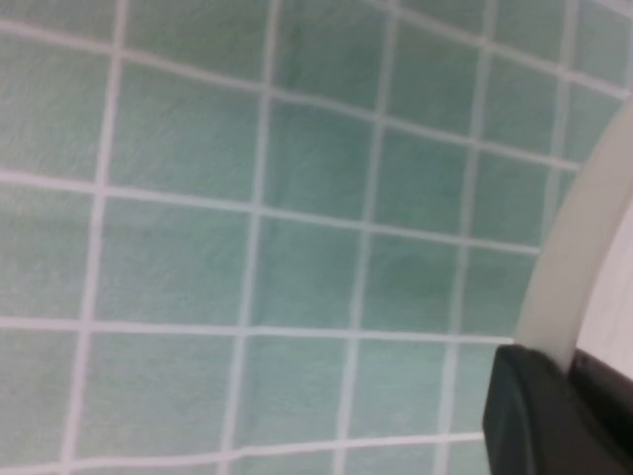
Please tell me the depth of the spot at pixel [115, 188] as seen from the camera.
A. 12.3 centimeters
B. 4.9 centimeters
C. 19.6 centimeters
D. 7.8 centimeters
C
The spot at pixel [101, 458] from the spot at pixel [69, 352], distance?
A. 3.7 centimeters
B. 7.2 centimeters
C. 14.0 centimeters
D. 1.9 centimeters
A
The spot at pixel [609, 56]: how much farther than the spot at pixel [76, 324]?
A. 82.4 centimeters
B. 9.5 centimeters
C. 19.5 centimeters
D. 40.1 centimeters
B
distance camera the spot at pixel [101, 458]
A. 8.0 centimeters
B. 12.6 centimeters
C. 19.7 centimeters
C
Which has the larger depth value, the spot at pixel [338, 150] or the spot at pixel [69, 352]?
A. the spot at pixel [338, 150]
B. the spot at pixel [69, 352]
A
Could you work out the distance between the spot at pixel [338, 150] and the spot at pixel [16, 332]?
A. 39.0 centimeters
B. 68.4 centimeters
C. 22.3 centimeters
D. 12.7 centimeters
D
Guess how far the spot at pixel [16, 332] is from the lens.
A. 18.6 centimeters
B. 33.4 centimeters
A
